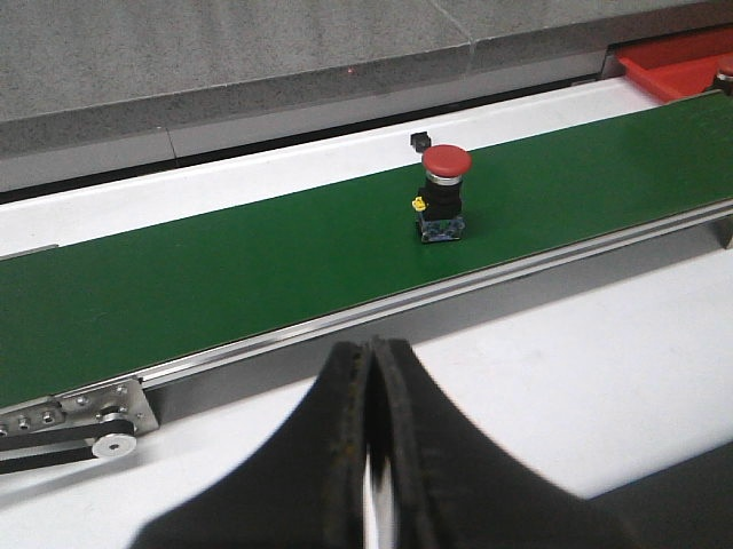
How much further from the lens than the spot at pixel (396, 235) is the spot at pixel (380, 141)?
Along the viewing axis, the spot at pixel (380, 141) lies beyond the spot at pixel (396, 235) by 22.5 centimetres.
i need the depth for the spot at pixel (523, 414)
From the lens, the spot at pixel (523, 414) is about 42.7 centimetres away.
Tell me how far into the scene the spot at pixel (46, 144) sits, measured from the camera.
Looking through the camera, the spot at pixel (46, 144) is about 59.3 centimetres away.
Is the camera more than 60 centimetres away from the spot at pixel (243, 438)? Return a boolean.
false
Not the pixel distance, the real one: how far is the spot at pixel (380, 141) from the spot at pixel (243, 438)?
In the real scene, the spot at pixel (380, 141) and the spot at pixel (243, 438) are separated by 40.5 centimetres, point to point.
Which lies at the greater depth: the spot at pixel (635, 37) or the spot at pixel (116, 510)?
Given the spot at pixel (635, 37) and the spot at pixel (116, 510), the farther one from the lens is the spot at pixel (635, 37).
